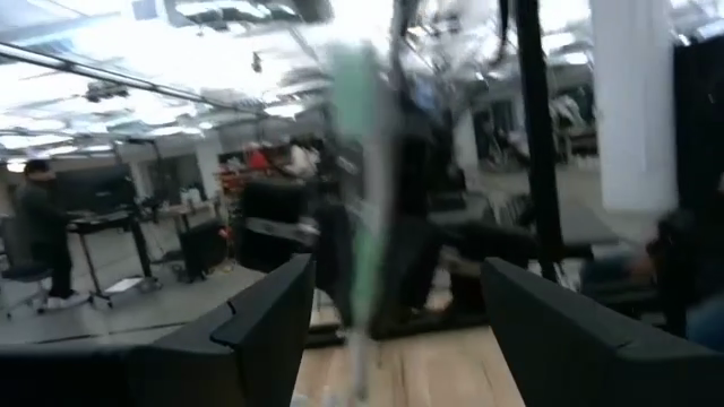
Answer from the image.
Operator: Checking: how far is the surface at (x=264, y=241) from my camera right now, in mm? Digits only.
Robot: 254
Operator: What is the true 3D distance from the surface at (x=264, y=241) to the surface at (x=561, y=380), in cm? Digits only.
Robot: 21.3
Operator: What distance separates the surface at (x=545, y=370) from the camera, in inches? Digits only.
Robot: 3.0
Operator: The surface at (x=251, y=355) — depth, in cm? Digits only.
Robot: 6.4
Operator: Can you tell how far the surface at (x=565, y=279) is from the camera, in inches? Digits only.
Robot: 26.0
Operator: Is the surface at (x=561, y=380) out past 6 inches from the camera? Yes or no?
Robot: no
